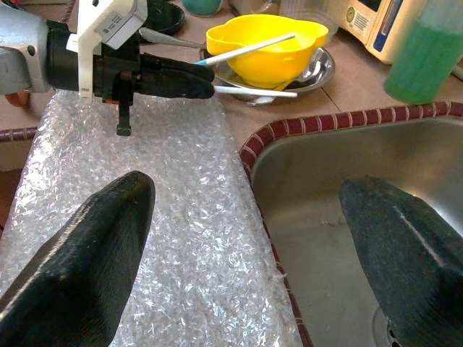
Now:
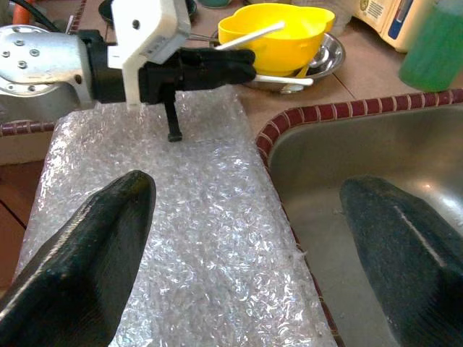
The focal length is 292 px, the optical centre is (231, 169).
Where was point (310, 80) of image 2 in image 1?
[295, 93]
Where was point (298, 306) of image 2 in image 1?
[275, 332]
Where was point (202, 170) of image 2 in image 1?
[184, 184]
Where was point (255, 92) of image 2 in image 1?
[238, 104]
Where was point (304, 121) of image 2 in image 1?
[288, 133]
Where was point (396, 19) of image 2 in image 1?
[380, 32]
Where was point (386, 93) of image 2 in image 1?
[371, 106]
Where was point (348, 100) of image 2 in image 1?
[333, 113]
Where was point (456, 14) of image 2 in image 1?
[437, 30]
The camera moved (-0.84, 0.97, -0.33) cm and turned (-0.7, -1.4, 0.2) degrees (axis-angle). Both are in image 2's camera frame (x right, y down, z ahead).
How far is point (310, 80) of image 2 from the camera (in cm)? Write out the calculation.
Same point in image 1: (295, 93)
Lens distortion: small
Without the rotation = (295, 93) rotated by (0.7, 1.4, -0.2) degrees = (302, 88)
Parallax in x = 302 - 310 = -8 px, too small to triangulate
Depth: about 29.3 cm
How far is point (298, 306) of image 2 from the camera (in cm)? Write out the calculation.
Same point in image 1: (275, 332)
Lens distortion: small
Without the rotation = (275, 332) rotated by (0.7, 1.4, -0.2) degrees = (283, 328)
Parallax in y = 328 - 306 = 22 px
Pixels from centre = 328 - 169 = 159 px
Depth = (focal length * move down - pixels from centre * move ahead) / parallax = (292 * 0.97 - 159 * (-0.33)) / 22 = (283.24 - (-52.47)) / 22 = 335.71 / 22 = 15.3 cm
